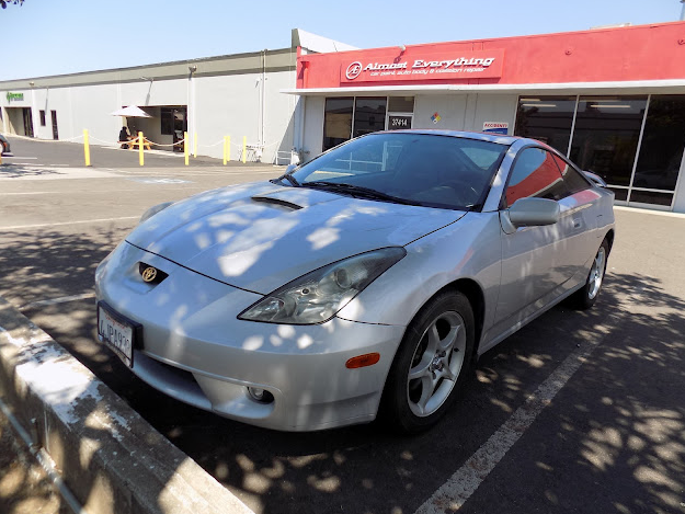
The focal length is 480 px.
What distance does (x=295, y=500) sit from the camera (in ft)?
6.44

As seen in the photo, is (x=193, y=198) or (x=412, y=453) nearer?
(x=412, y=453)

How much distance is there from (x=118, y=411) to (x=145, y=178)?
40.4 feet

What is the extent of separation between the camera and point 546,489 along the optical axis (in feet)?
6.97

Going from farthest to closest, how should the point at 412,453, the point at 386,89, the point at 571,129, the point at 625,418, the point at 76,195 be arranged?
the point at 386,89 > the point at 571,129 > the point at 76,195 > the point at 625,418 > the point at 412,453

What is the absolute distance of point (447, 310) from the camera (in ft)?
7.62

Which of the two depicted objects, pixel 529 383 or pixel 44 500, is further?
pixel 529 383

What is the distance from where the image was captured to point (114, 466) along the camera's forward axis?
1.71 metres

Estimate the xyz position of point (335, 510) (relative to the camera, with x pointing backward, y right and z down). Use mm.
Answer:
(-1925, -26, 1014)

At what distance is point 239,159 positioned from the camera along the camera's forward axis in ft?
80.3

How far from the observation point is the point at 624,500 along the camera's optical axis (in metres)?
2.10

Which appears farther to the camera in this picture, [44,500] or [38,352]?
[38,352]

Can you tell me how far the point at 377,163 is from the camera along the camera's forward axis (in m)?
3.56

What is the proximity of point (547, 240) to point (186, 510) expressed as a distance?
264 cm

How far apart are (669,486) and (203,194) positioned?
9.98ft

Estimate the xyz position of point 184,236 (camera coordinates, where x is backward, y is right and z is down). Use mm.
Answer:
(-2486, -815, -108)

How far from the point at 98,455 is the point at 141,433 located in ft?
0.60

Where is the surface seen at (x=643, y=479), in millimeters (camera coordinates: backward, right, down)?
(-2243, 1403, 1036)

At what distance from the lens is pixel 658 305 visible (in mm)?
4825

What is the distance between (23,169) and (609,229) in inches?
581

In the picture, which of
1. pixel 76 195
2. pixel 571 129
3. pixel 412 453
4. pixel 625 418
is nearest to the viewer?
pixel 412 453

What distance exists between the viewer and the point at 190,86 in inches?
1067

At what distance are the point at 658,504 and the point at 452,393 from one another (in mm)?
978
